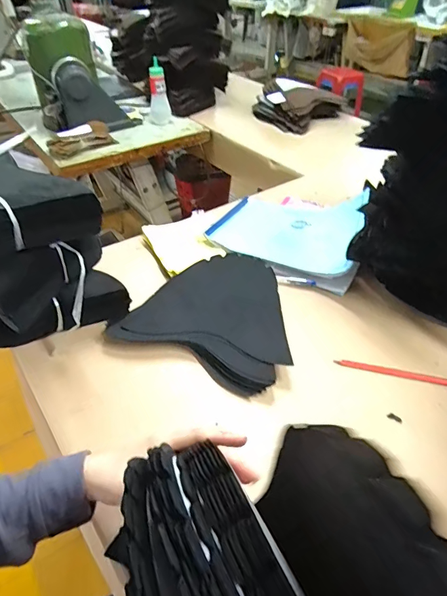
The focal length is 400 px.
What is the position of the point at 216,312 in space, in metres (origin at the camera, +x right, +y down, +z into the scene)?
(-0.011, 0.022, 0.624)

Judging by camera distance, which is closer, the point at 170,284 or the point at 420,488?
the point at 420,488

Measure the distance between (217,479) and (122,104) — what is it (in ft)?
5.002

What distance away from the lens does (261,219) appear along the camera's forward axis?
0.822 metres

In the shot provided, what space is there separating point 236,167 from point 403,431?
47.67 inches

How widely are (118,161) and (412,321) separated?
3.165ft

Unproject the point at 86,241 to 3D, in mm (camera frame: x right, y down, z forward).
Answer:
(-200, -83, 579)

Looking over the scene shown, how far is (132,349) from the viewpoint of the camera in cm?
59.7

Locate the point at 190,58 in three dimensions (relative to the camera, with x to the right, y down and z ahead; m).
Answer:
(-0.109, -0.790, 1.310)

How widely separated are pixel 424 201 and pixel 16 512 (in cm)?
63.2

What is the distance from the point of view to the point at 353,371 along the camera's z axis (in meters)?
0.580

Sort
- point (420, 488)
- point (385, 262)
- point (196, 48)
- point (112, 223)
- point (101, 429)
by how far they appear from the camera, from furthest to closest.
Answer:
point (112, 223) → point (196, 48) → point (385, 262) → point (101, 429) → point (420, 488)

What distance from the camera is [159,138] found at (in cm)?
136.0

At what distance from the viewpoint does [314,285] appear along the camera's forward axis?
71.6cm

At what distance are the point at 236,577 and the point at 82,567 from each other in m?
1.149

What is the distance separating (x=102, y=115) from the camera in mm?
1349

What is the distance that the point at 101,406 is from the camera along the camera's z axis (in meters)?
0.573

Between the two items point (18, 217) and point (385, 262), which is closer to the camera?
point (18, 217)

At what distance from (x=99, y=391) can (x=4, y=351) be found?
1128 mm

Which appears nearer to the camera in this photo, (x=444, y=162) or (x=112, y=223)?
(x=444, y=162)

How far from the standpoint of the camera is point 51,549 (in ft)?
3.638

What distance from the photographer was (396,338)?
0.645m

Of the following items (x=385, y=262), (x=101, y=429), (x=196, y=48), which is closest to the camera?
(x=101, y=429)
